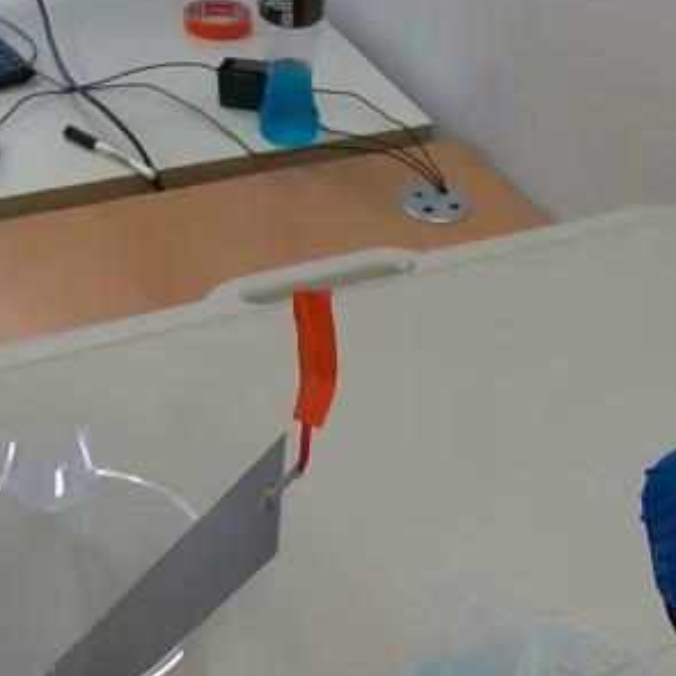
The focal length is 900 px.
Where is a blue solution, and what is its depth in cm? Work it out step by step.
Position in the image: (289, 111)
Opposite edges: (289, 60), (289, 145)
Size in pixels = 145 - 60 = 85 px
Actual size ≈ 8.7 cm
Depth = focal length · actual size / size in pixels = 900 · 8.7 / 85 = 92.1 cm
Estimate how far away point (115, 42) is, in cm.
112.0
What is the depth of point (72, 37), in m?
1.121
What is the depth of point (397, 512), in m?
0.395
